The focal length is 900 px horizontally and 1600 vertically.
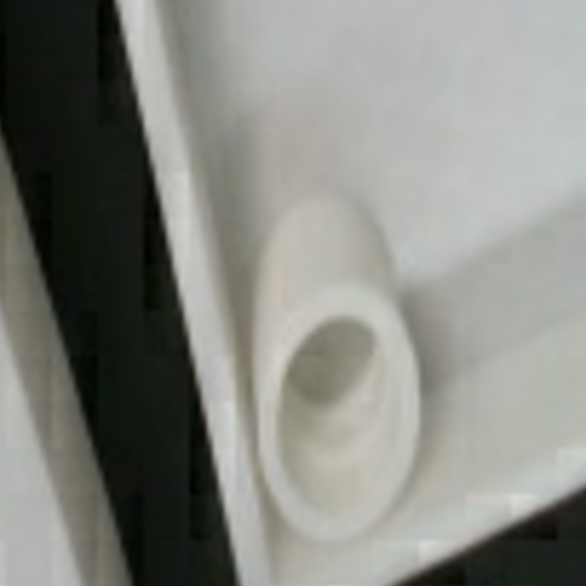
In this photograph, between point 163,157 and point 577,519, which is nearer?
point 163,157

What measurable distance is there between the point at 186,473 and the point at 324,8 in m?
0.071

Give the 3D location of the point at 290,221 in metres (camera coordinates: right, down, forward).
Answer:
(-0.001, -0.009, 0.201)

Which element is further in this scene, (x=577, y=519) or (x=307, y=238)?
(x=577, y=519)

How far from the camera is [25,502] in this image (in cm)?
18.4

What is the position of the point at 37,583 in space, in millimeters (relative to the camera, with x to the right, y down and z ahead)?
(-54, 34, 188)

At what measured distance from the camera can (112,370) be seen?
0.207m

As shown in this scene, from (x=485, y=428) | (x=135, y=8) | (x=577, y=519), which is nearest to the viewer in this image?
(x=135, y=8)

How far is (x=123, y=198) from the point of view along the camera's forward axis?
7.78 inches

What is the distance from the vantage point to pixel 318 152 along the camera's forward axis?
0.201 m

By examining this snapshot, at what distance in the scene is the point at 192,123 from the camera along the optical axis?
0.195 m

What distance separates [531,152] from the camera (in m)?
0.208

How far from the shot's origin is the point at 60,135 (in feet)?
0.631

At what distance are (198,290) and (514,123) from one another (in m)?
0.075

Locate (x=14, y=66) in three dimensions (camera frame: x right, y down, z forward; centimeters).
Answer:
(-5.9, -2.7, 18.7)

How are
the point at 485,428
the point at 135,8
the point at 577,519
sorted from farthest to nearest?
the point at 577,519
the point at 485,428
the point at 135,8

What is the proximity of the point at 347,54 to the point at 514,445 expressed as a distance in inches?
2.35

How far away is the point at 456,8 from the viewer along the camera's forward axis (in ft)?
0.648

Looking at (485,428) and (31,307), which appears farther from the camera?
(485,428)

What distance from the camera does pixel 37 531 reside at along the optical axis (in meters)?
0.186

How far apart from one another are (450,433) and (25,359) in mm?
96

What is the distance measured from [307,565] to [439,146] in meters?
0.060
